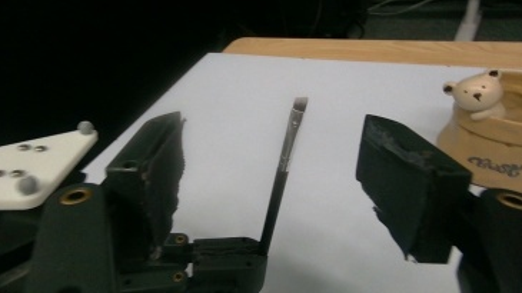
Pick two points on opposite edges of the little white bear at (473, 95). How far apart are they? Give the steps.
Physical span: about 3.1 cm
Endpoints: (471, 76), (477, 119)
Span in the image = sqrt((477 - 471)^2 + (119 - 76)^2) = 43 px
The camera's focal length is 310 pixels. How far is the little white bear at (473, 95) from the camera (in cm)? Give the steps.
Distance from the camera = focal length * physical span / span in the image = 310 * 3.1 / 43 = 22.3 cm
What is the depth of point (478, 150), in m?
0.240
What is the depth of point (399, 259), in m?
0.239
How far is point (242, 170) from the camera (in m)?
0.352
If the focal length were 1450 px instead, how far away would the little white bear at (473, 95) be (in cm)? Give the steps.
Distance from the camera = focal length * physical span / span in the image = 1450 * 3.1 / 43 = 104.5 cm
